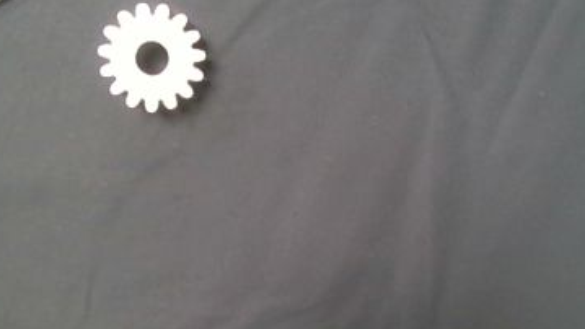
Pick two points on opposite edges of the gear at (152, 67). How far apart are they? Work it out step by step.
Actual size ~ 4.9 cm
Endpoints: (152, 10), (152, 111)
Size in pixels = 111 - 10 = 101 px
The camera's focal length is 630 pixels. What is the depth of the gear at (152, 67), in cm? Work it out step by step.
Distance = focal length * actual size / size in pixels = 630 * 4.9 / 101 = 30.6 cm
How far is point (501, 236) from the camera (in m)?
0.368
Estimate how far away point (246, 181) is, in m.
0.349
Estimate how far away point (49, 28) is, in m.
0.323
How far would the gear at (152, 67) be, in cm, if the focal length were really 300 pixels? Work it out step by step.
Distance = focal length * actual size / size in pixels = 300 * 4.9 / 101 = 14.6 cm
